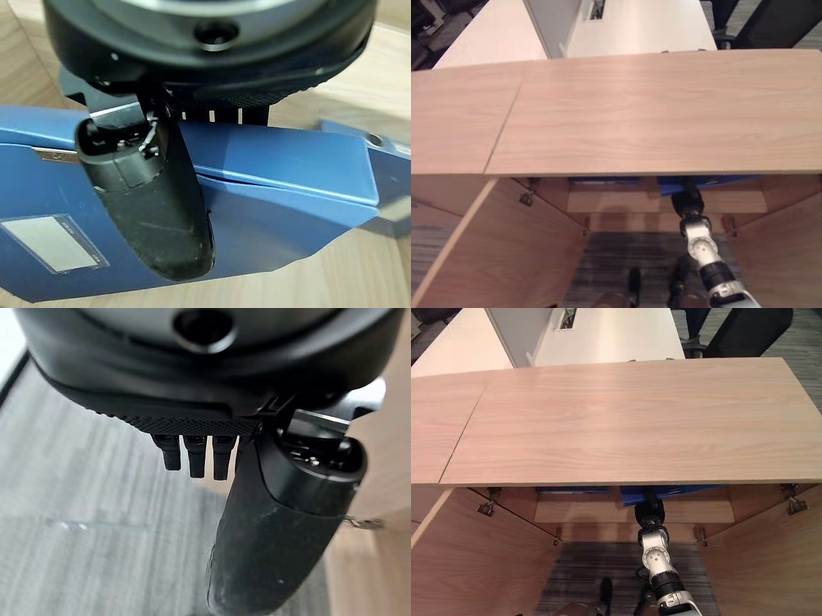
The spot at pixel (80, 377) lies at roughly 5.1 centimeters from the camera.
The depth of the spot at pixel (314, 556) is 6.8 centimeters.
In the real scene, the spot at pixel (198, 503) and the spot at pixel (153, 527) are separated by 12.9 centimeters, point to point.
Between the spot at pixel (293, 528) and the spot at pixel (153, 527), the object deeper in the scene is the spot at pixel (153, 527).
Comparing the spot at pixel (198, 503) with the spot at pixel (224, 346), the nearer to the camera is the spot at pixel (224, 346).
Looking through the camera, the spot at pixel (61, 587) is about 43.9 centimeters away.
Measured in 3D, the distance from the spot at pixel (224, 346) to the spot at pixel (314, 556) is 7.2 centimeters.
